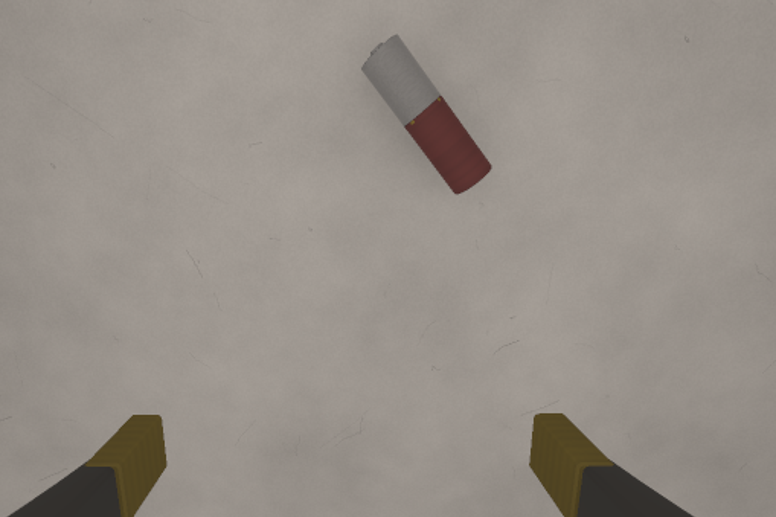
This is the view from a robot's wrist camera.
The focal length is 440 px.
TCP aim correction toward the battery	2.4 cm to the right, 8.3 cm up.
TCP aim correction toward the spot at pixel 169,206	6.4 cm to the left, 5.5 cm up.
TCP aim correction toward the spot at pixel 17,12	10.5 cm to the left, 11.6 cm up.
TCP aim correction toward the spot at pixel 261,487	3.7 cm to the left, 6.7 cm down.
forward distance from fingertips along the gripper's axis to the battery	4.4 cm.
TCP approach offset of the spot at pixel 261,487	7.3 cm.
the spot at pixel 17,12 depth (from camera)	14.1 cm.
